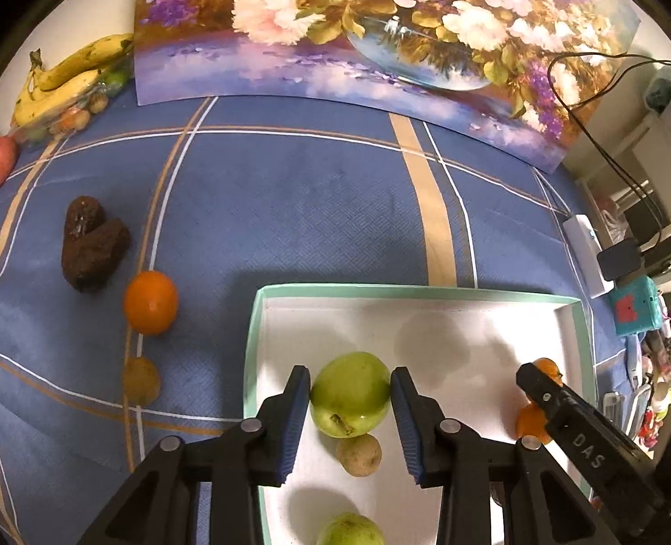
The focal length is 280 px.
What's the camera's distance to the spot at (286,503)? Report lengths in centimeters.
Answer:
about 11.2 centimeters
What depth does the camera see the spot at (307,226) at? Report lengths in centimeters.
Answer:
about 18.3 centimeters
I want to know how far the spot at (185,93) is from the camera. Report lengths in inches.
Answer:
about 8.7 inches
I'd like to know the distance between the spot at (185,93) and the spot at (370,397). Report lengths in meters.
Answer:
about 0.327 meters
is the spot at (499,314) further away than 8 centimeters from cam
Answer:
yep
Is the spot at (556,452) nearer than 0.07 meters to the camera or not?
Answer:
nope
